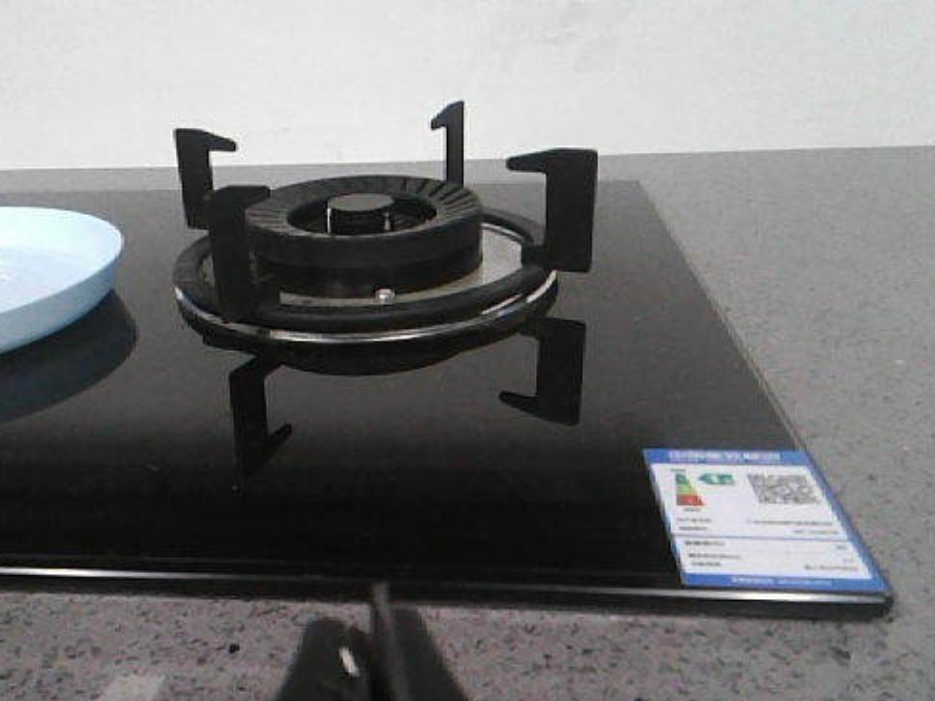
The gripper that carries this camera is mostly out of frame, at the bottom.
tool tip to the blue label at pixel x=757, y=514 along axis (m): 0.13
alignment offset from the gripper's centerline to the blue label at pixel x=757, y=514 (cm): right by 10; down by 4
